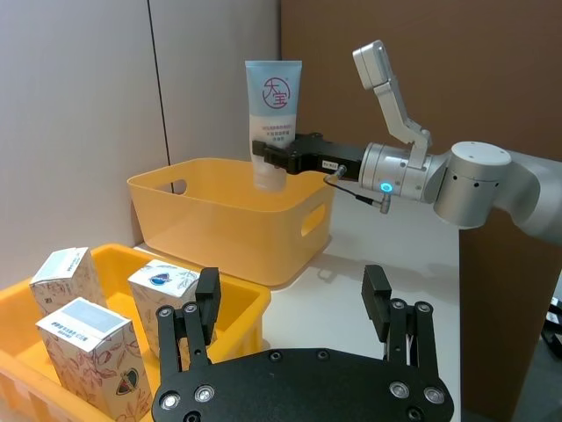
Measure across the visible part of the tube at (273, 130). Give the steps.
Actual size ≈ 17.2 cm
Edge pixels: (273, 61), (273, 191)
Size in pixels = 191 - 61 = 130 px
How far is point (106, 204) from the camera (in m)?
0.529
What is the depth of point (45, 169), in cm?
43.7
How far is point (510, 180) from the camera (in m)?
0.358
